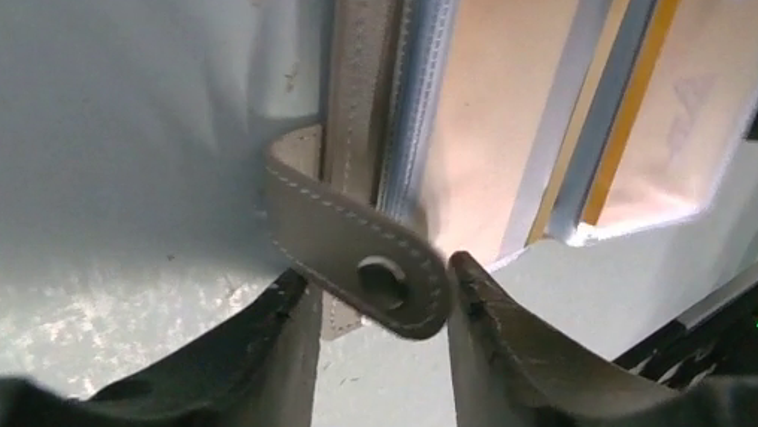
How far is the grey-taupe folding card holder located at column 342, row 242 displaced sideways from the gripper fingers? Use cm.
Estimate: 0.7 cm left.
